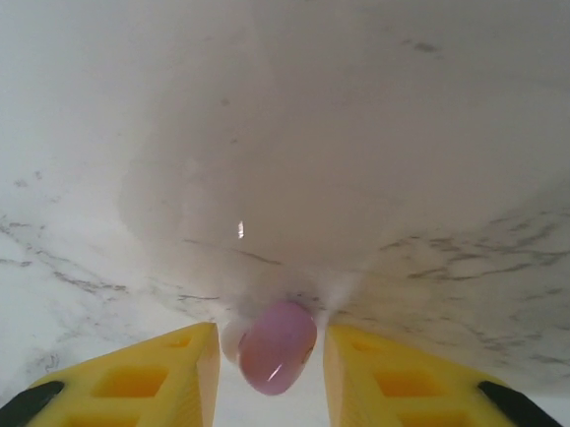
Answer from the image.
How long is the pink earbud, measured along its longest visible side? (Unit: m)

It's 0.021 meters long.

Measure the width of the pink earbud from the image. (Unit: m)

roughly 0.015 meters

